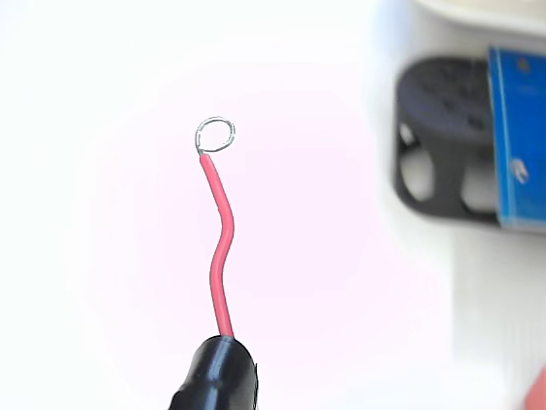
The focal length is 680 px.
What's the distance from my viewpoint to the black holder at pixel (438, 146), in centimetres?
Depth: 37.7 centimetres.
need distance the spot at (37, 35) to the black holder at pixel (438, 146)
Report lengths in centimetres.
Estimated: 36.4 centimetres.
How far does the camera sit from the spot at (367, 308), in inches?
That's 14.5 inches.
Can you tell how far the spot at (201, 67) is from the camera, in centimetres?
I'd estimate 49.0 centimetres.
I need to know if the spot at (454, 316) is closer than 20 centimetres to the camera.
no
